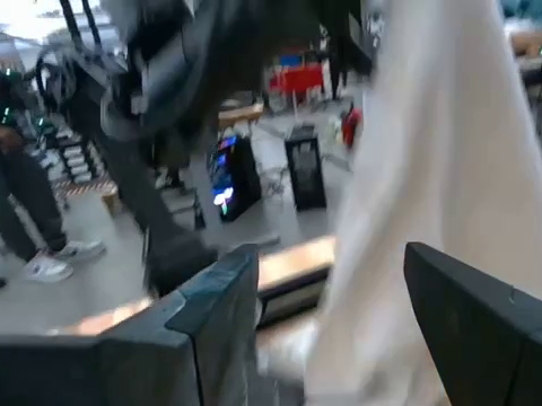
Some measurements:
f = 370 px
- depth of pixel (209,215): 218 cm
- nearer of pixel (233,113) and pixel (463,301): pixel (463,301)
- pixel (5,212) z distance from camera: 207 cm
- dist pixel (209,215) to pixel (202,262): 174 cm
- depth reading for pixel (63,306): 201 cm
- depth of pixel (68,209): 347 cm
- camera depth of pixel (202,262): 46 cm
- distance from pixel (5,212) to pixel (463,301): 248 cm
